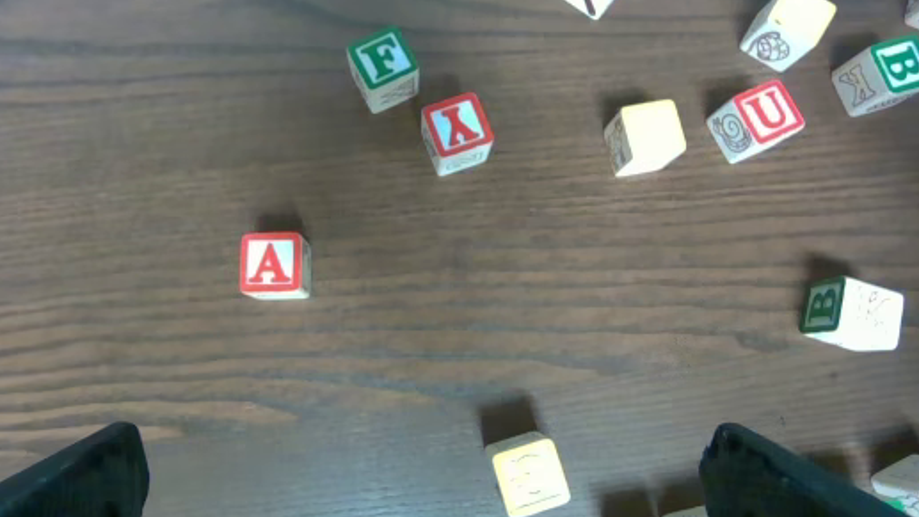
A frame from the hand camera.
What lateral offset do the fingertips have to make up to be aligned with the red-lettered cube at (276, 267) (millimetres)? left: 71 millimetres
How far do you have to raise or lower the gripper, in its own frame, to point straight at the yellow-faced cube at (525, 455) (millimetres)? down: 134 millimetres
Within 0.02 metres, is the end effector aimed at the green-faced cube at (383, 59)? nope
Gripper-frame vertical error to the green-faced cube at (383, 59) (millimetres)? up: 30 millimetres
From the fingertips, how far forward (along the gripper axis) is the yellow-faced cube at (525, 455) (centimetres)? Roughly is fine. approx. 13 centimetres
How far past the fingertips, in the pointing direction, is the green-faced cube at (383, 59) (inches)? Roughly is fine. approx. 10 inches
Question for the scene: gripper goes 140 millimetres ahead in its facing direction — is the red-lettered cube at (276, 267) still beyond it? yep
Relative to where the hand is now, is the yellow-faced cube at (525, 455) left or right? right
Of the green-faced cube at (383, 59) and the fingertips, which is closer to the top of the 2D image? the green-faced cube at (383, 59)
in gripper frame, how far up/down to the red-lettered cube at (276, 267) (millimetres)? down: 60 millimetres
